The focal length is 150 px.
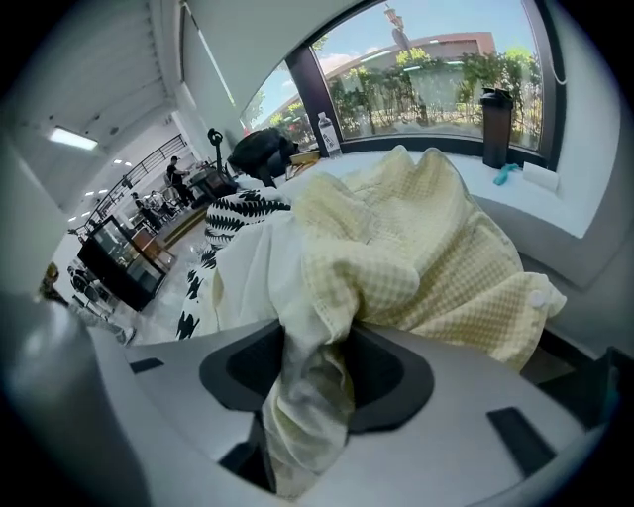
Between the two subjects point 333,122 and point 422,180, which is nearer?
point 422,180

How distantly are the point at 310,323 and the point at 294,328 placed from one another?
1.1cm

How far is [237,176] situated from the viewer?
6.656ft

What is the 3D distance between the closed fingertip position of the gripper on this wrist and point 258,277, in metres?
0.053

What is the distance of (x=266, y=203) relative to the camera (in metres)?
0.382

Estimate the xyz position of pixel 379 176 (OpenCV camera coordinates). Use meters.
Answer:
(0.086, -0.097, 0.183)

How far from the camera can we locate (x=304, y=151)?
0.861 metres

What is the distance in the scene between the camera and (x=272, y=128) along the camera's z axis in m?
0.790

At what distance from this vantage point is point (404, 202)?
6.23 inches

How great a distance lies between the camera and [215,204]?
404mm

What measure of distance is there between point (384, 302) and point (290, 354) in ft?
0.242

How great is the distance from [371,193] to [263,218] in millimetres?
293

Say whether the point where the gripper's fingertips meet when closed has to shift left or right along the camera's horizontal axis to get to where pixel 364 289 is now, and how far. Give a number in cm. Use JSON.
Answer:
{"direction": "right", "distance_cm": 3.9}

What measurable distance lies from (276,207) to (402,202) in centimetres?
30.1

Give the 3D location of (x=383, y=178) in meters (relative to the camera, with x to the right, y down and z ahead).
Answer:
(0.089, -0.092, 0.178)

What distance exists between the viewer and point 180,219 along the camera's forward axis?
2809mm

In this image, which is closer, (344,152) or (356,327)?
(356,327)

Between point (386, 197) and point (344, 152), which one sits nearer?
point (386, 197)

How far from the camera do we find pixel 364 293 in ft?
0.314

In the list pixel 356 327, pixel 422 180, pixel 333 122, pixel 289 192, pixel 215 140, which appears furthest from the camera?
pixel 215 140

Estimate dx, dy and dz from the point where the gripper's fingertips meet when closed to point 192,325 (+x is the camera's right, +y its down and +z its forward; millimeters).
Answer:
(-180, 64, 67)

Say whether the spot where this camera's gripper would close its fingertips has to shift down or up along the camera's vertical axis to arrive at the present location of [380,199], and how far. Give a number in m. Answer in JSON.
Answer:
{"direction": "up", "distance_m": 0.113}

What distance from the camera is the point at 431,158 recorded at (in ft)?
0.497

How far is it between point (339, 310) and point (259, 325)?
53 millimetres

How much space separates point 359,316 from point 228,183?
6.389 ft

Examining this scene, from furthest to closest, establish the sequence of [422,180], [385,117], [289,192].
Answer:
1. [385,117]
2. [289,192]
3. [422,180]

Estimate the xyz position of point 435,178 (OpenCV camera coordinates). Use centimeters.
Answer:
(14.7, -8.6, 14.8)
